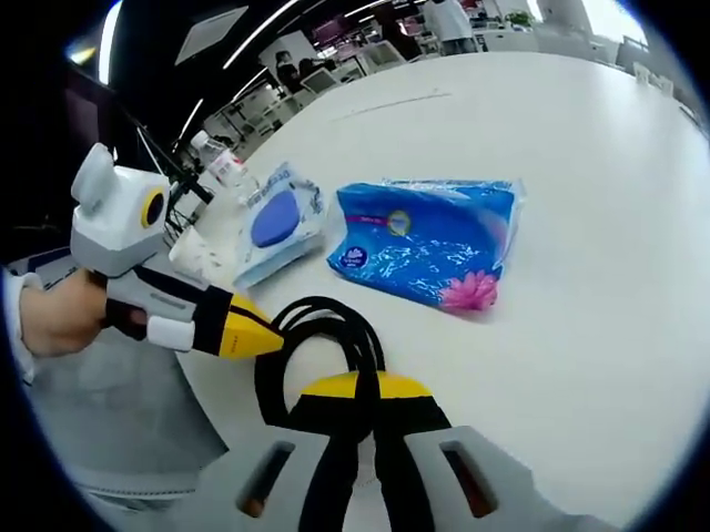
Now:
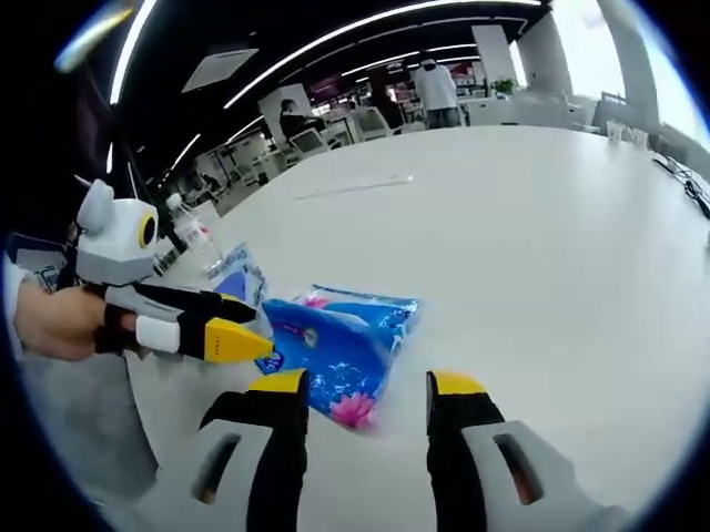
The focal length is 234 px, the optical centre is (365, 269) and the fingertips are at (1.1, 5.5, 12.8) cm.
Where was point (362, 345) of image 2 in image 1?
[464, 219]
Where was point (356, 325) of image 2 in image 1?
[455, 198]
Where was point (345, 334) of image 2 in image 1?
[444, 209]
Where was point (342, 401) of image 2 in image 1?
[452, 285]
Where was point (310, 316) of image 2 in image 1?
[398, 197]
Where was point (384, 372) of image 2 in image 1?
[497, 245]
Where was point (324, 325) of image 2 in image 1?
[417, 204]
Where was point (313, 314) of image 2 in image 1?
[402, 193]
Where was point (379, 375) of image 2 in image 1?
[491, 249]
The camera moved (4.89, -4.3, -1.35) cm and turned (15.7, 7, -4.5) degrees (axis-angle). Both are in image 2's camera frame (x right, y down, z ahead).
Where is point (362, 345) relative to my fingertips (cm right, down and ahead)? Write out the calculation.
In image 1: (464, 219)
Lens distortion: too large to triangulate
Depth ≈ 15.6 cm
Right of the camera ≈ -0.2 cm
Down from the camera ≈ 5.3 cm
Offset = (right, down, depth) − fingertips = (-0.2, 5.3, 15.6) − (1.1, 5.5, 12.8) = (-1.3, -0.2, 2.8) cm
Between the fingers? no
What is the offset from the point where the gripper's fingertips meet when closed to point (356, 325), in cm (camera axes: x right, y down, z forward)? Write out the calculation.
In image 1: (455, 198)
Lens distortion: too large to triangulate
Depth ≈ 16.1 cm
Right of the camera = (x − centre x) × depth / focal length = (356 − 365) × 16.1 / 234 = -0.6 cm
Down from the camera = (y − centre y) × depth / focal length = (325 − 269) × 16.1 / 234 = 3.9 cm
Offset = (right, down, depth) − fingertips = (-0.6, 3.9, 16.1) − (1.1, 5.5, 12.8) = (-1.7, -1.6, 3.3) cm
Between the fingers? no
